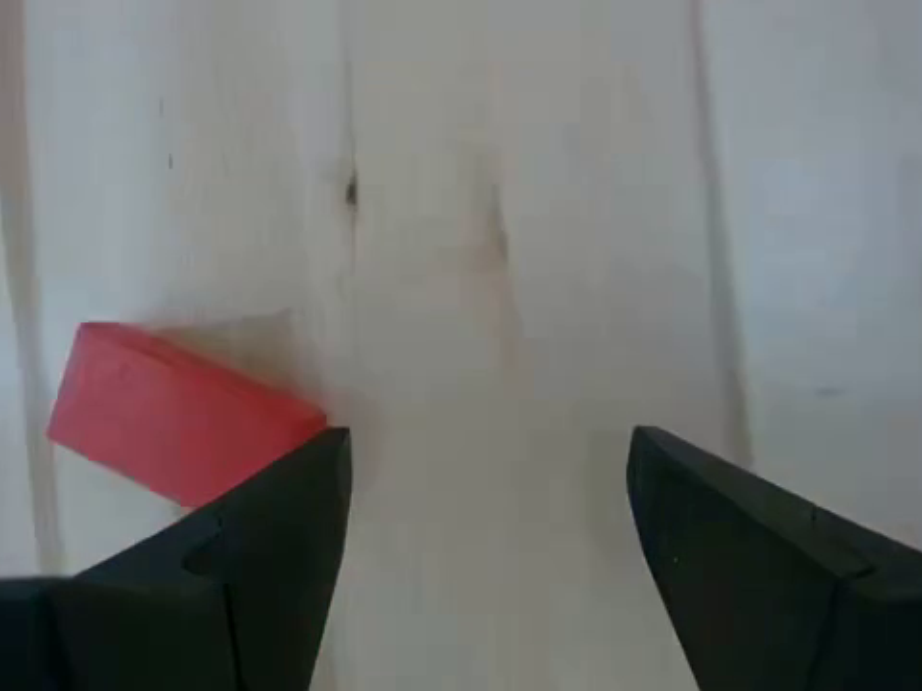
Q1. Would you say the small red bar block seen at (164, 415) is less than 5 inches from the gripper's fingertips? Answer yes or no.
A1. Yes.

